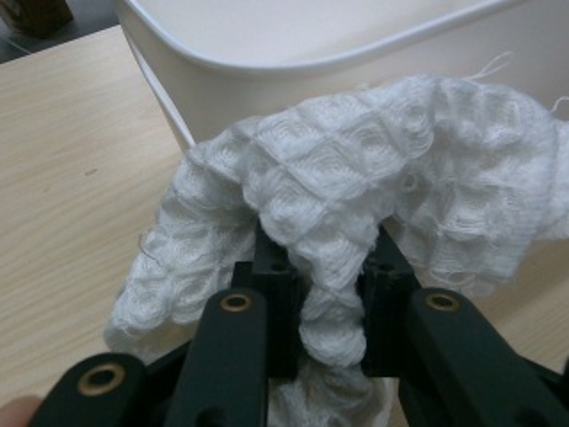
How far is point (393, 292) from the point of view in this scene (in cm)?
7.8

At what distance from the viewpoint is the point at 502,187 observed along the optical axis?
0.306ft

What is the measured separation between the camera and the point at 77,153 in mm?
293

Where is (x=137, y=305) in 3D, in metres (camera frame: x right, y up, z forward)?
(-0.038, -0.023, 0.098)

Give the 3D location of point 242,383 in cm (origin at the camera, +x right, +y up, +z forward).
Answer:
(-0.6, -2.3, 5.3)

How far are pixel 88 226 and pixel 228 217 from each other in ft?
0.618

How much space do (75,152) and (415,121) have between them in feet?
0.931

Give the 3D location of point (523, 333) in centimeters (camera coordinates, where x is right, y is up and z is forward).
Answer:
(11.8, -5.9, 18.9)

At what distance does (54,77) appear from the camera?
358 mm

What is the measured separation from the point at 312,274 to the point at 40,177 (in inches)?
10.87

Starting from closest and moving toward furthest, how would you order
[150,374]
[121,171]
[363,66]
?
[150,374], [363,66], [121,171]

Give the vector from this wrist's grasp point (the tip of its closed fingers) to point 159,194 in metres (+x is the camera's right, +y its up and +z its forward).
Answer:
(-0.095, 0.015, 0.151)

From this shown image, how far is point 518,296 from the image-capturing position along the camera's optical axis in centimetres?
20.1

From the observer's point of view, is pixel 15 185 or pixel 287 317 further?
pixel 15 185

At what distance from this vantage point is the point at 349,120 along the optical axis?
8.2 cm

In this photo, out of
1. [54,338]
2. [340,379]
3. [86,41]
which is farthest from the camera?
[86,41]

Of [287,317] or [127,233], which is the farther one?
[127,233]

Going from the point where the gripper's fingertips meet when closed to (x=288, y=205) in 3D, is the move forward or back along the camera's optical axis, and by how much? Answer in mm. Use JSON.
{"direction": "back", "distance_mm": 31}

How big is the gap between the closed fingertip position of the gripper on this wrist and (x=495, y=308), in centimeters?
13.9

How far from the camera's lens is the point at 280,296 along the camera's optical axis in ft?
0.259

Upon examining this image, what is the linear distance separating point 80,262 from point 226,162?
187 millimetres

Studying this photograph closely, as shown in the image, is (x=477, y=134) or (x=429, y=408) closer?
(x=429, y=408)

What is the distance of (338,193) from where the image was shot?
79mm

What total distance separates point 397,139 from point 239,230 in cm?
4.8

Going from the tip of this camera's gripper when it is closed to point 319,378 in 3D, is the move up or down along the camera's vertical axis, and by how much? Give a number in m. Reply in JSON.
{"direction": "down", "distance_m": 0.035}

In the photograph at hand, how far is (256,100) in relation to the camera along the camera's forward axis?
0.103 m
